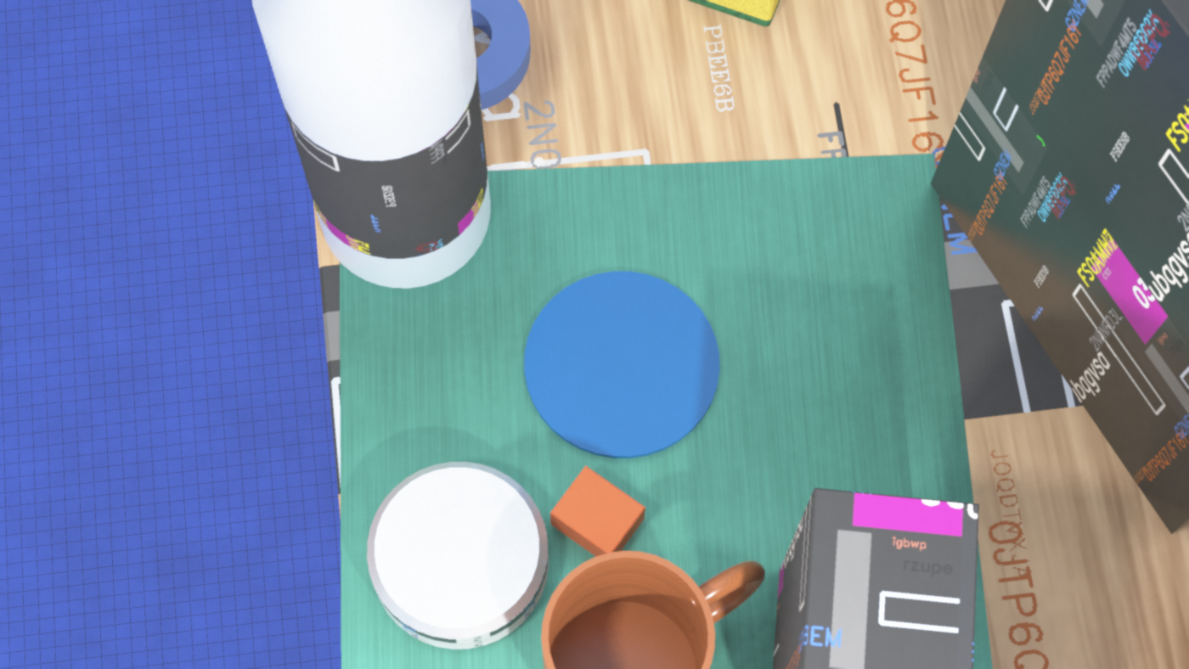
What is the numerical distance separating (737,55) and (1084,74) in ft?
0.897

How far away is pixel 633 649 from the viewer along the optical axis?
0.952 metres

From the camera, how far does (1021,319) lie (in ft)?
3.329

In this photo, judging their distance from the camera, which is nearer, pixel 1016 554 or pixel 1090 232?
pixel 1090 232

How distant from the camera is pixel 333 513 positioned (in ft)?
6.110

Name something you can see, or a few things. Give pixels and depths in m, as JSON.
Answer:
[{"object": "can", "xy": [458, 554], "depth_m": 0.935}, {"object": "block", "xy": [597, 514], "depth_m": 0.954}]

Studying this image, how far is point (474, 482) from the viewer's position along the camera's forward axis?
3.106ft

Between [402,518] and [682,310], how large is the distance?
7.12 inches

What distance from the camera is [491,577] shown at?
93.1 centimetres

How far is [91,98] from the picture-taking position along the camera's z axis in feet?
6.575

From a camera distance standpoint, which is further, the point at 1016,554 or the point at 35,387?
the point at 35,387

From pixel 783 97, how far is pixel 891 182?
7.3cm

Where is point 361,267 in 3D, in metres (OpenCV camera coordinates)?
(-0.117, -0.034, 1.001)

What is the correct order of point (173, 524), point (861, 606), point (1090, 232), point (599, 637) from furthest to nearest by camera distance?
point (173, 524)
point (599, 637)
point (1090, 232)
point (861, 606)

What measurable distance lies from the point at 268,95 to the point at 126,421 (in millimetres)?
361

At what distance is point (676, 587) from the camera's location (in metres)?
0.892

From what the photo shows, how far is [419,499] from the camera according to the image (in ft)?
3.096

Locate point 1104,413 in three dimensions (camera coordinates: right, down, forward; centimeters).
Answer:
(24.9, 3.9, 97.8)
